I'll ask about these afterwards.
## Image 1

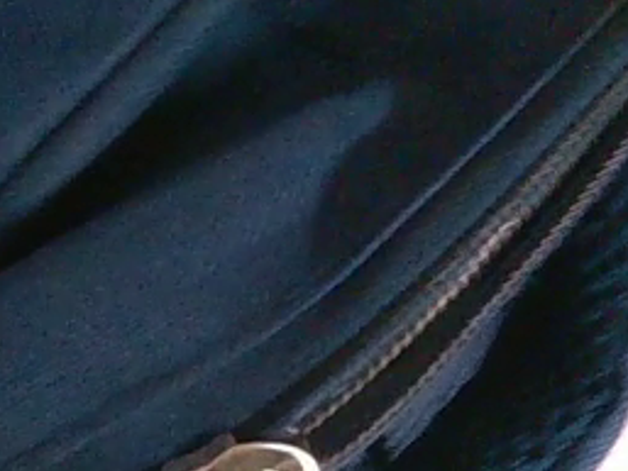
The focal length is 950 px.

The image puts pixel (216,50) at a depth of 13.0 cm.
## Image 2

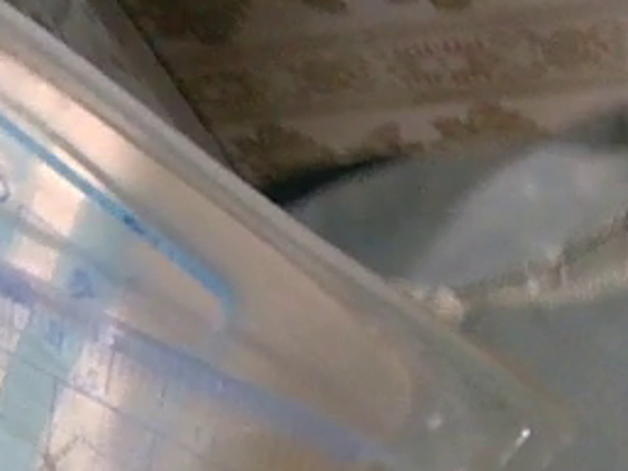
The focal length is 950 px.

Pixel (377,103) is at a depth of 58.5 cm.
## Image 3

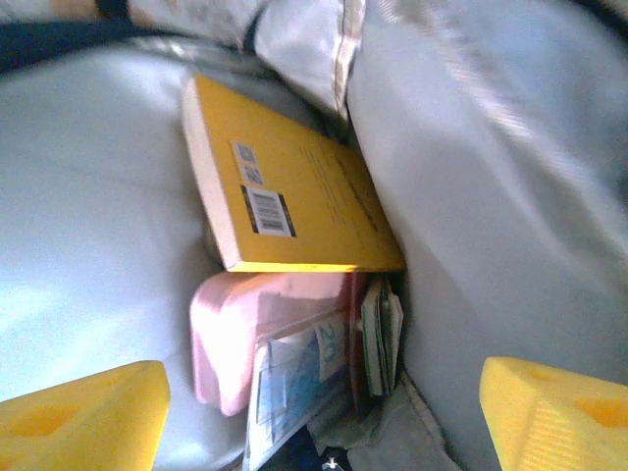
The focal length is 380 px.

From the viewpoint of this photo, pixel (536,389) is 7.2 cm away.
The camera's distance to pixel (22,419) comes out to 6.8 cm.
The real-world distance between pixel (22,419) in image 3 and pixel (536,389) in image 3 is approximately 9.5 cm.
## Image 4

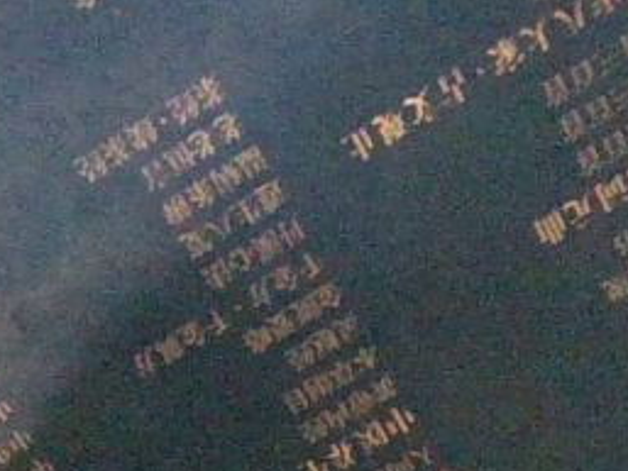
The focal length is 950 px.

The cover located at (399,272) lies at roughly 8.3 cm from the camera.
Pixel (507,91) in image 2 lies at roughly 55.5 cm from the camera.
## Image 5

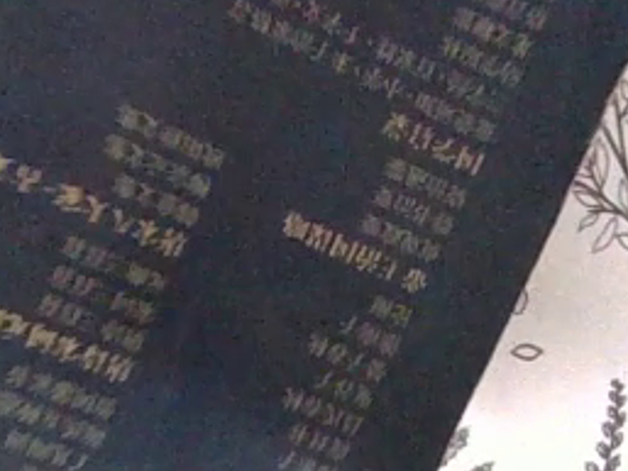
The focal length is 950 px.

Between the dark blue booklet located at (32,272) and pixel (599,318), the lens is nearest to the dark blue booklet located at (32,272).
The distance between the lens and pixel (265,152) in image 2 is 64.7 cm.
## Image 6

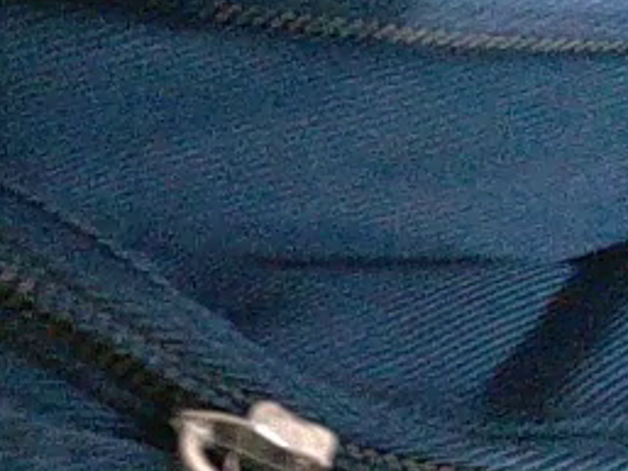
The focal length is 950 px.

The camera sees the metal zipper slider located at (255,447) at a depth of 9.3 cm.
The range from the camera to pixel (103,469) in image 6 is 9.7 cm.
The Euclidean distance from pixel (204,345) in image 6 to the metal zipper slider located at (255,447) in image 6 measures 1.1 cm.
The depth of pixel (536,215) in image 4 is 8.4 cm.
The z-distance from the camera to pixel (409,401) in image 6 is 10.7 cm.
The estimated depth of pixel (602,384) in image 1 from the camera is 11.4 cm.
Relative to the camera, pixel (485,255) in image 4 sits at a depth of 8.4 cm.
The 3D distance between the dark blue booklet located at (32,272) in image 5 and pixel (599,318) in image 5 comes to 7.5 cm.
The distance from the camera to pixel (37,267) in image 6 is 9.1 cm.
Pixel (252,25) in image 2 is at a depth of 54.6 cm.
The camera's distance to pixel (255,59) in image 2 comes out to 56.9 cm.
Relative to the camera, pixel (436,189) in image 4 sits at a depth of 8.2 cm.
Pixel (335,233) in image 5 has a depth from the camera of 10.4 cm.
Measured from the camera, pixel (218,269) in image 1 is 10.9 cm away.
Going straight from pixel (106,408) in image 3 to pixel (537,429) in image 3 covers 8.0 cm.
